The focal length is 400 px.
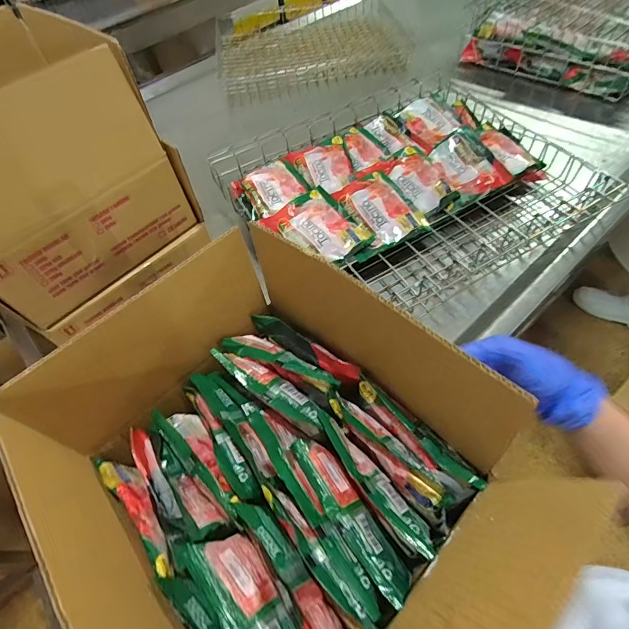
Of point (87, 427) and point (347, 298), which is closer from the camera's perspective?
point (347, 298)

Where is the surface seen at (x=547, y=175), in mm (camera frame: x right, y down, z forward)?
(406, -241, 696)

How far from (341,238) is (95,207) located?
1.083 feet

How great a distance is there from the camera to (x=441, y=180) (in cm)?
64.0

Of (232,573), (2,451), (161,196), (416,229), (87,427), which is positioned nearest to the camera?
(2,451)

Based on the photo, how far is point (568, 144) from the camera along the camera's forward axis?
2.590 feet

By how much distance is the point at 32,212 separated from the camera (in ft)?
1.443

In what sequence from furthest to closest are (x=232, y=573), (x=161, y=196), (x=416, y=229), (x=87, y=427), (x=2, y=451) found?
(x=416, y=229) → (x=161, y=196) → (x=87, y=427) → (x=232, y=573) → (x=2, y=451)

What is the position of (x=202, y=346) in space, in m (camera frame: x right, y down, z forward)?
(-0.122, 0.035, 0.436)

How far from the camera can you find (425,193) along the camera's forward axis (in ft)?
2.094

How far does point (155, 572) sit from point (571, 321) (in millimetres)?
1474

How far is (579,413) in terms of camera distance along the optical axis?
1.146 ft

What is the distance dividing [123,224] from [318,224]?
274mm

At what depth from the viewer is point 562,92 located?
0.868 metres

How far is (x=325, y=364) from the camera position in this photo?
16.52 inches

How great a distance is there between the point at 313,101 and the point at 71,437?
37.81 inches

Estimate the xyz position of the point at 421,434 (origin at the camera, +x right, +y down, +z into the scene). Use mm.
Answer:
(97, 110, 364)

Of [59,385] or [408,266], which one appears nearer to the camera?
[59,385]

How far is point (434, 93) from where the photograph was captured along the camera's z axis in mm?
818

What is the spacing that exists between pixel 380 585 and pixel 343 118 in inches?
29.44

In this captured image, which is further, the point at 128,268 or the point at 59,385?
the point at 128,268

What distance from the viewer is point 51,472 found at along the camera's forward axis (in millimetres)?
310

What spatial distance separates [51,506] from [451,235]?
628 millimetres
